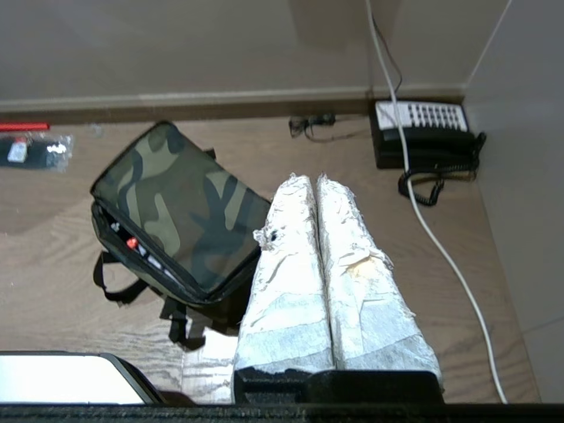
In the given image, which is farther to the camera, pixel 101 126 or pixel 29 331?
pixel 101 126

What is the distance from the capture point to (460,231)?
782 millimetres

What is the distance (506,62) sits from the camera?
0.704 metres

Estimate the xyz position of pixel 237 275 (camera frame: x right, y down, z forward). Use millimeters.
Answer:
(-68, 99, 576)

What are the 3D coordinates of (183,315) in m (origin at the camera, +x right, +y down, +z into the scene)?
(-0.180, 0.190, 0.686)

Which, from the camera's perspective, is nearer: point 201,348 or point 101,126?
point 201,348

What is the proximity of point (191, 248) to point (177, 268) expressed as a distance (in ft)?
0.121

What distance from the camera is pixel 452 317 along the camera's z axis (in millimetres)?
702

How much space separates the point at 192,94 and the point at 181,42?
144 mm

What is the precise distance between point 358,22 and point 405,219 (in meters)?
0.403

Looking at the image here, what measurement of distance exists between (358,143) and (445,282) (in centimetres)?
36.8

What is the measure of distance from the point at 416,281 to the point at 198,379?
1.456ft

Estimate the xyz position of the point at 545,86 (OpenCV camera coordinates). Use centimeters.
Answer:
(42.0, -20.0, 60.1)

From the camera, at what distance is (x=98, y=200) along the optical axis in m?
0.652

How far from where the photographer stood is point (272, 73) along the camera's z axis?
0.825 meters

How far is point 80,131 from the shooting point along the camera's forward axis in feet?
3.048

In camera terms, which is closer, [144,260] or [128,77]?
[144,260]

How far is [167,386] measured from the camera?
658mm

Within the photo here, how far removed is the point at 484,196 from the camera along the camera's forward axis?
0.807 meters

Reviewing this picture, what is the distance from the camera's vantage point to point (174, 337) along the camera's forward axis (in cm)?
68.5

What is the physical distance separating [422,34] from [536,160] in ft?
1.061
